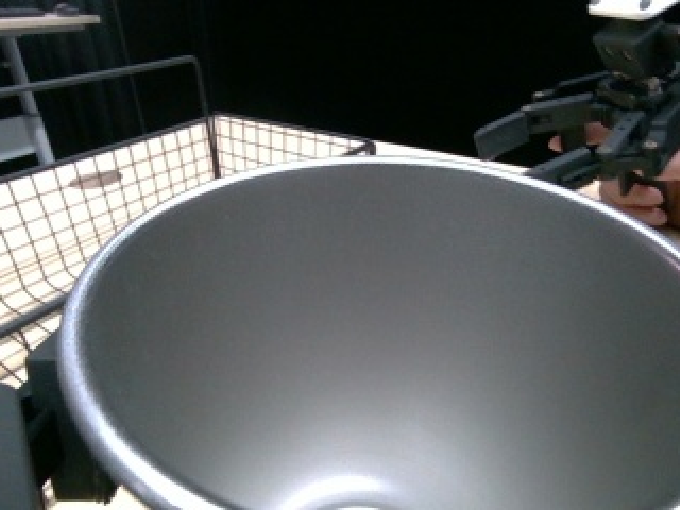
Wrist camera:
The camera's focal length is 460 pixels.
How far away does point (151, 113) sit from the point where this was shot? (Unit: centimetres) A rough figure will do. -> Roughly 148 centimetres from the viewpoint.
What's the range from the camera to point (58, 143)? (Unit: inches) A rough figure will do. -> Roughly 85 inches.
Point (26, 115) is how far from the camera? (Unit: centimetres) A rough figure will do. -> Depth: 174 centimetres.
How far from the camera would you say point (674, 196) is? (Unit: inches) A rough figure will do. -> About 14 inches.
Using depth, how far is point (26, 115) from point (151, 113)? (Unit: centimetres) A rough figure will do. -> Roughly 67 centimetres in a straight line.
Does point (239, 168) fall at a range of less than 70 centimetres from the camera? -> Yes
